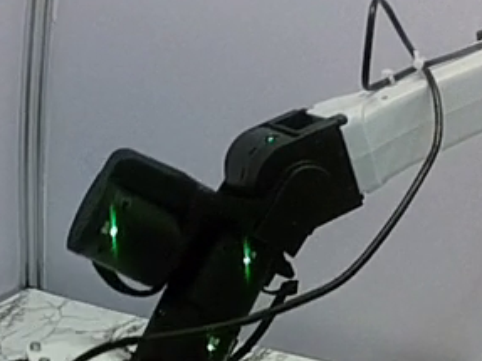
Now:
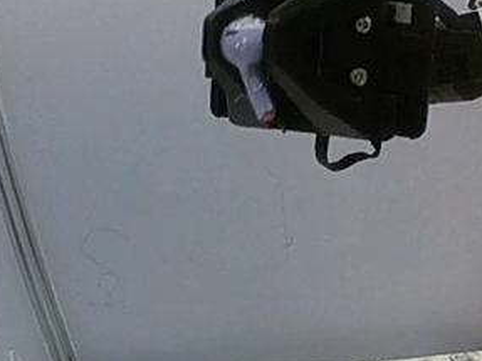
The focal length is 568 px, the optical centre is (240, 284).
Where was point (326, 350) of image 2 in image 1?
[297, 338]
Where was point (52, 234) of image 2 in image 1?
[63, 135]
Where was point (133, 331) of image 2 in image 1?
hidden
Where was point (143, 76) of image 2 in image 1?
[211, 10]
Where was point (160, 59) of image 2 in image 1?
[234, 0]
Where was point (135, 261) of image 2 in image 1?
hidden
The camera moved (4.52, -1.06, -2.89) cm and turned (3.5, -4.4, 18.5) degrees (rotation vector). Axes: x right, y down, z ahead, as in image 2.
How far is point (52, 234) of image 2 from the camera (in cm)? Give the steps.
In image 1: (63, 135)
Lens distortion: too large to triangulate
Estimated depth ≈ 93.0 cm
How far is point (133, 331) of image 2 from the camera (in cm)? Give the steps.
In image 1: hidden, so can't triangulate
Estimated depth ≈ 95.3 cm
